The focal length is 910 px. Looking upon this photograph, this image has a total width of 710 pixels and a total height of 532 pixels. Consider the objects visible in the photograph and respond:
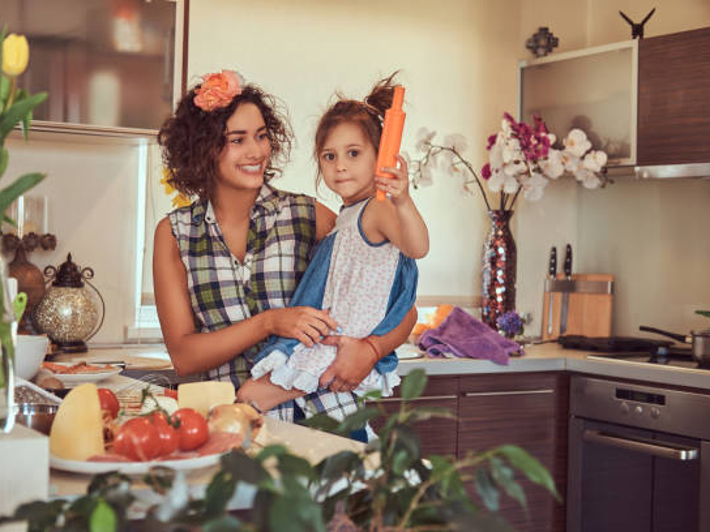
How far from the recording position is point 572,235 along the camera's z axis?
3886 millimetres

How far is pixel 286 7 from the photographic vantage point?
3371mm

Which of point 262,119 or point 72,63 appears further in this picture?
point 72,63

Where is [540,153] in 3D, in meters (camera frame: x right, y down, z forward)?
(0.66, -0.40, 3.27)

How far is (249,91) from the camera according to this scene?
1.92 metres

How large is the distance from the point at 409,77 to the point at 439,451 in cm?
156

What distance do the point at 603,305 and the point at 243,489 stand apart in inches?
110

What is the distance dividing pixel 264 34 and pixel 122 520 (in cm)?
283

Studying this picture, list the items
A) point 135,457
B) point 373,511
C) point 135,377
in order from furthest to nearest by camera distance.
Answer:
point 135,377, point 135,457, point 373,511

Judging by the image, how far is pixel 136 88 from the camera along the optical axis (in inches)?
109

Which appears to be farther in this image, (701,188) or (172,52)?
(701,188)

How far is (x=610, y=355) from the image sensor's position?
3.08 metres

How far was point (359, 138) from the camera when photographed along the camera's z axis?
196 cm

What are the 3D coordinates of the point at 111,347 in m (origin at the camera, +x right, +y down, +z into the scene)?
(-0.83, 0.28, 3.09)

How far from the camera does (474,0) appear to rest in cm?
379

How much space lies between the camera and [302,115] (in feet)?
11.2

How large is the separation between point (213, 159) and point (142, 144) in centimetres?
129

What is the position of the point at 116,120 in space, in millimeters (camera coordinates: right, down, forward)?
(-721, -440, 2742)

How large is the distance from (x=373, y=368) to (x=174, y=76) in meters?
1.36

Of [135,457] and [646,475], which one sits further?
[646,475]

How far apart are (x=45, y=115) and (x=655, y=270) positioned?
2.29 metres

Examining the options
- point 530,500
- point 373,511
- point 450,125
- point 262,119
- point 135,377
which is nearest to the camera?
point 373,511

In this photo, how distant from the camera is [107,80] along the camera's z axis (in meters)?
2.72
